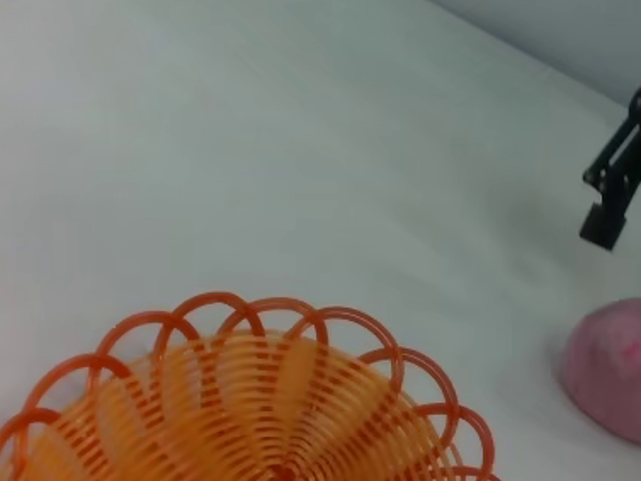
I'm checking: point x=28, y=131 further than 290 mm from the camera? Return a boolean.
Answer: true
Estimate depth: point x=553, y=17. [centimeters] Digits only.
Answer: 87.6
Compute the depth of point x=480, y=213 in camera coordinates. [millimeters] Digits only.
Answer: 595
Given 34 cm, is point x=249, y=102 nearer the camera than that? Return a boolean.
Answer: false
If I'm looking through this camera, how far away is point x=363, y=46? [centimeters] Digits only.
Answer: 75.6
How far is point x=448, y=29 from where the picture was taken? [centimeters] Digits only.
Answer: 86.7
